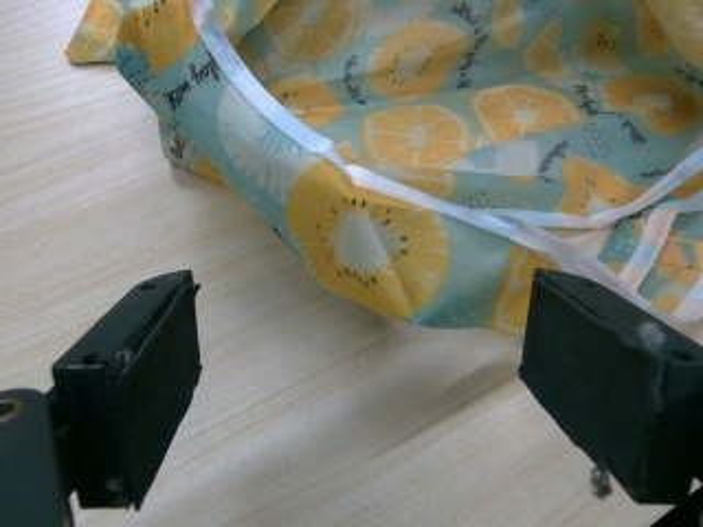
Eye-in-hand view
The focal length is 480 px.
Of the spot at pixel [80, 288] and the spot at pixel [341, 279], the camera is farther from the spot at pixel [80, 288].
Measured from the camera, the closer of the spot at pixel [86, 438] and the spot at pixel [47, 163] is the spot at pixel [86, 438].
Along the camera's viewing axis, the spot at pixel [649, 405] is 0.068 m out.
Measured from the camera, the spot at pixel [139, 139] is 0.214 m away.
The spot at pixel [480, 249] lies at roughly 0.115 m from the camera.
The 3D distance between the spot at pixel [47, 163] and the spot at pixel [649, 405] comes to 0.231 m.
